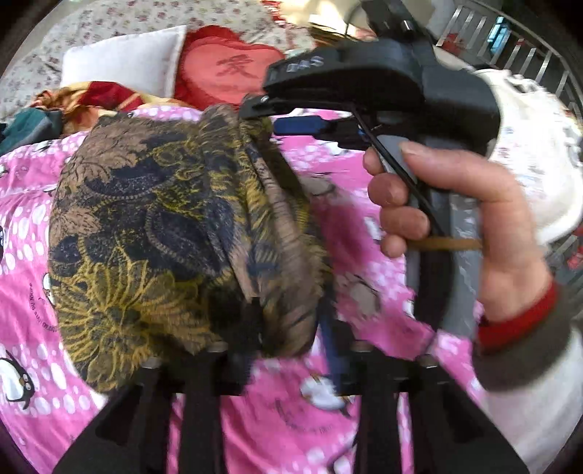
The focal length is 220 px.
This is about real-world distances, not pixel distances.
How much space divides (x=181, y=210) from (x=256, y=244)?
0.054m

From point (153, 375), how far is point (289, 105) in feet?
0.541

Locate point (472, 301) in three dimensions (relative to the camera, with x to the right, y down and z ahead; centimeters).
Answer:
(9.2, 2.9, 8.3)

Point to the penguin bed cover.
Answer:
(29,203)

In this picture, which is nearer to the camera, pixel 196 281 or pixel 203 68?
pixel 196 281

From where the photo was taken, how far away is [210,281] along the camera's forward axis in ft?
0.382

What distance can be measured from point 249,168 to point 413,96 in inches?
3.95

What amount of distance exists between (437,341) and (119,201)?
0.388 metres

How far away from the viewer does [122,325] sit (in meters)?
0.090

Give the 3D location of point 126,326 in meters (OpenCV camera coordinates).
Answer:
(-0.089, 0.044, 0.092)

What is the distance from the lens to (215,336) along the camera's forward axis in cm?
11.2

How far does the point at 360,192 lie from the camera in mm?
351

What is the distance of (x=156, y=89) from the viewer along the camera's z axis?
42.3 cm

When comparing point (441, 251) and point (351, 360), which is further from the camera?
point (441, 251)

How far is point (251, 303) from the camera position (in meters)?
0.108

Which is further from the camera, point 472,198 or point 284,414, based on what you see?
point 284,414

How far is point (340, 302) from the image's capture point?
8.00 inches

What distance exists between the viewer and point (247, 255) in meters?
0.111
